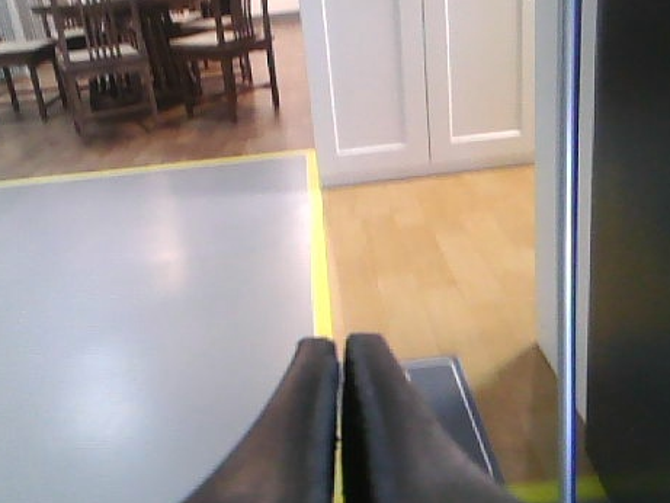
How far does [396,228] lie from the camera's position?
8.291ft

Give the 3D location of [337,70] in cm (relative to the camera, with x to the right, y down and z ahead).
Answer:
(1.0, -70.5, 274.7)

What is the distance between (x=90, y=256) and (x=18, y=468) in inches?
44.73

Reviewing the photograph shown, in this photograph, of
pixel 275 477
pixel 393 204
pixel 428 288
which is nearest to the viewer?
pixel 275 477

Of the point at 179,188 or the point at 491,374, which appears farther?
the point at 179,188

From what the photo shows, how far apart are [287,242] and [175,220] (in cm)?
58.3

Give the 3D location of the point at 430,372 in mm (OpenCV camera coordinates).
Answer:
(235, 300, 1779)

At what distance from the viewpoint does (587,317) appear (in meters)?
1.28

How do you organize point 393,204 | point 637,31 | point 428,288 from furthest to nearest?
point 393,204 > point 428,288 > point 637,31

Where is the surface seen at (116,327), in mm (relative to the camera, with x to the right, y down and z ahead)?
(-650, 227, 2146)

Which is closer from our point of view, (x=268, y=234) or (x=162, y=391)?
(x=162, y=391)

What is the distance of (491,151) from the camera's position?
9.512ft

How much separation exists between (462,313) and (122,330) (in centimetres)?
99.0

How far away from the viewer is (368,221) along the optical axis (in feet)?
8.59

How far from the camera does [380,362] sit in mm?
111

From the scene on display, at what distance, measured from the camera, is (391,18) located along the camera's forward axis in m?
2.65

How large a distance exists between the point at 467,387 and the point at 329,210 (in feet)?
4.00

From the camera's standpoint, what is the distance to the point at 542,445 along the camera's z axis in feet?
4.95

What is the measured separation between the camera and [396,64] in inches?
107.79

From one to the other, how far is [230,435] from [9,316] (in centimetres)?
104.9

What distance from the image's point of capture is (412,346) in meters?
1.88

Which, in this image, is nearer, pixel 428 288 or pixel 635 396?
pixel 635 396

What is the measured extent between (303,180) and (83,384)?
4.700 feet
